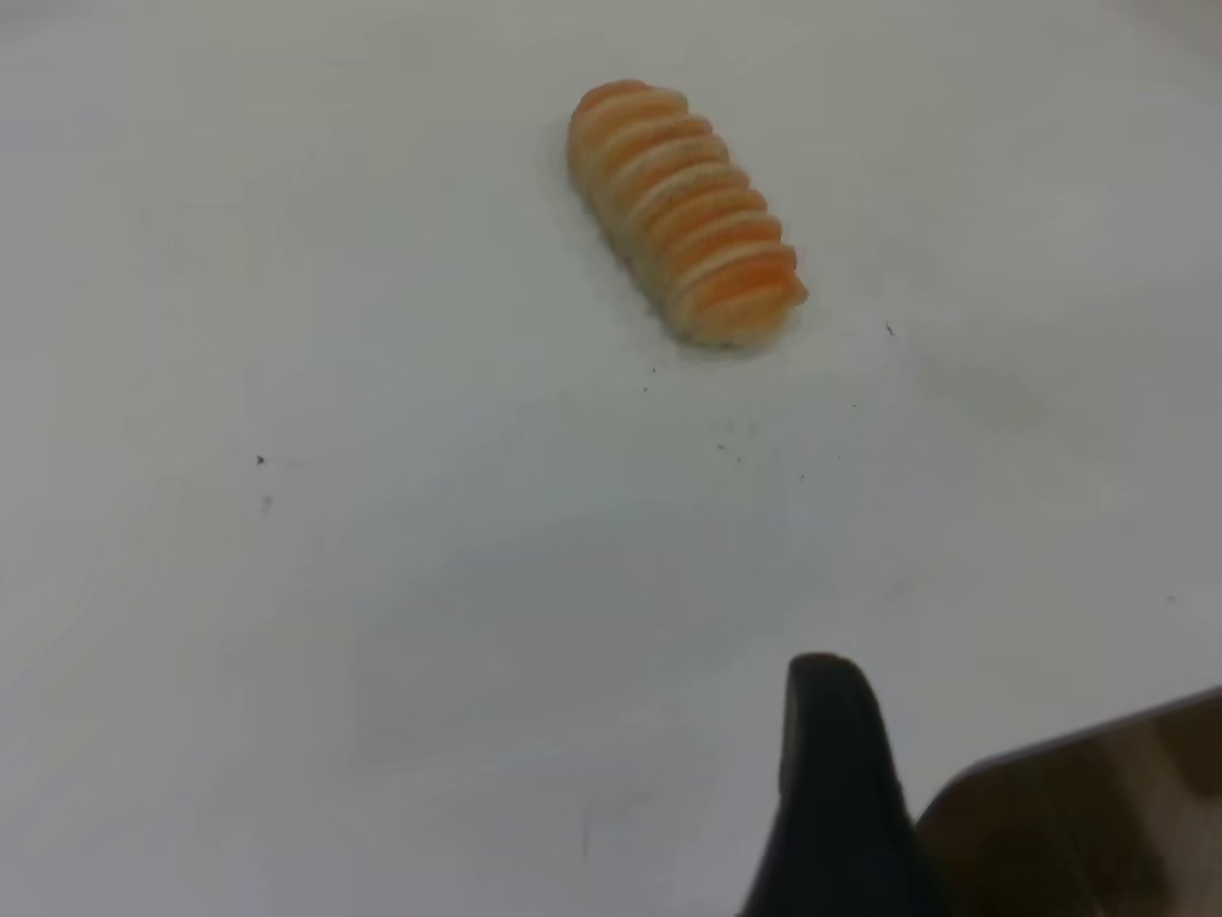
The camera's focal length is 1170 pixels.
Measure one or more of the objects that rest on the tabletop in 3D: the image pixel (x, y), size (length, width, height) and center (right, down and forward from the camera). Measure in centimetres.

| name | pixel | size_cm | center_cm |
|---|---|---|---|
| orange striped bread roll | [667, 193] | [14.1, 5.9, 4.1] | [2.9, -10.4, 51.2] |

